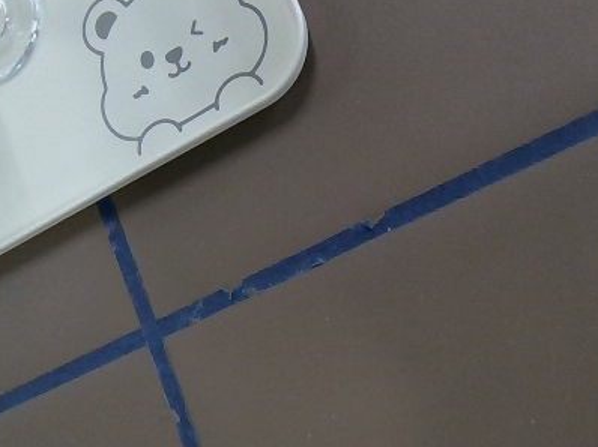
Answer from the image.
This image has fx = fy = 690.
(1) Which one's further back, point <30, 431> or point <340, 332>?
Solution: Point <30, 431> is farther.
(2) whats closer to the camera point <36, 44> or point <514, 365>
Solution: Closer: point <514, 365>
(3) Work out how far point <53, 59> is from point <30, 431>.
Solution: About 20.8 cm.
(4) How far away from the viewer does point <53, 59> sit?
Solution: Point <53, 59> sits about 40.3 cm away.
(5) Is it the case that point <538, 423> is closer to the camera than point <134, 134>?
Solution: yep
